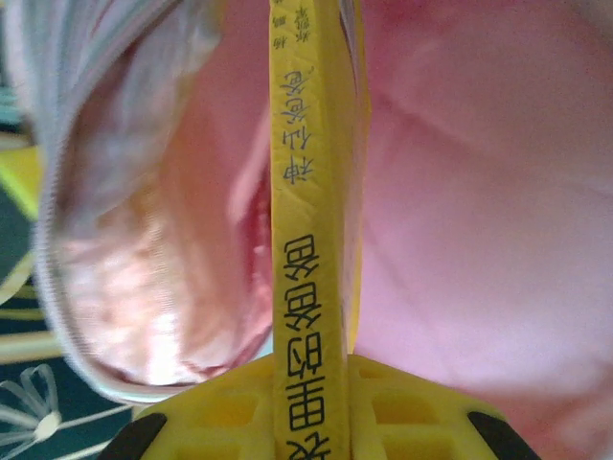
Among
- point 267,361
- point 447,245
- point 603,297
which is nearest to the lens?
point 267,361

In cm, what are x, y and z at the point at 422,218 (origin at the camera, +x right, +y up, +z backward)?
(8.0, 1.0, -26.0)

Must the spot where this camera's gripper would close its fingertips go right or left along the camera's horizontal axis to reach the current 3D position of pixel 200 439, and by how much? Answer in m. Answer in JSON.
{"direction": "left", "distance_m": 0.018}

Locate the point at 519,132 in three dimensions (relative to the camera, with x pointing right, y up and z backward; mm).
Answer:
(125, 59, -220)

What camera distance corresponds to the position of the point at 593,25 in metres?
0.199

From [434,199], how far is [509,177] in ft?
0.154

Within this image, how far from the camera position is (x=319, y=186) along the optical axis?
0.226 ft

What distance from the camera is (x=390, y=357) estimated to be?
290mm

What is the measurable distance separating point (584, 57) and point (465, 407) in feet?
0.727

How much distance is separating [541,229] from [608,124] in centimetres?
6.3

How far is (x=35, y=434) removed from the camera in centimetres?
62.7

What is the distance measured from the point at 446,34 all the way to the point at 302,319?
251mm

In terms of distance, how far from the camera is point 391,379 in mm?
75

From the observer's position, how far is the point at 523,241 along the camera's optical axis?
223 millimetres

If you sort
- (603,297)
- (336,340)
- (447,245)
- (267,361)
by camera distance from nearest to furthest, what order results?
(336,340) < (267,361) < (603,297) < (447,245)

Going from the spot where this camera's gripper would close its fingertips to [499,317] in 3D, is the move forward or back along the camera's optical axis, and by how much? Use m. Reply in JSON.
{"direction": "forward", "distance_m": 0.141}

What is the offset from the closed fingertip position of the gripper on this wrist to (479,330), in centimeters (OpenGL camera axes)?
(10.9, -2.7, -14.9)

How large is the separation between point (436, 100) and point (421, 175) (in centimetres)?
5.1

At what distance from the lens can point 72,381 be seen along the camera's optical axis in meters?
0.667

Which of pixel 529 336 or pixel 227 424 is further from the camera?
pixel 529 336

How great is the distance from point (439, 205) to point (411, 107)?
7.1 centimetres

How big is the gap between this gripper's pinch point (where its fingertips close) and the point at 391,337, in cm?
20.8

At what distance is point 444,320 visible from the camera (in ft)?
0.839

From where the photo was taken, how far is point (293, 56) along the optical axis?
7.5 centimetres

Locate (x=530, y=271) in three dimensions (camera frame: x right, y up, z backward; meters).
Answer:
(0.132, -0.022, -0.221)

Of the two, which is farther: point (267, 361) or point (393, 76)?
point (393, 76)
